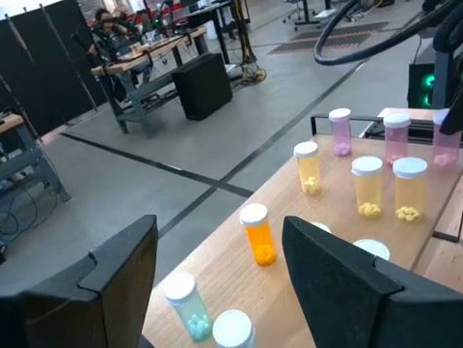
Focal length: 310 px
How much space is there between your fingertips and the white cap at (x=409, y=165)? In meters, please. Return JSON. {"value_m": 0.248}
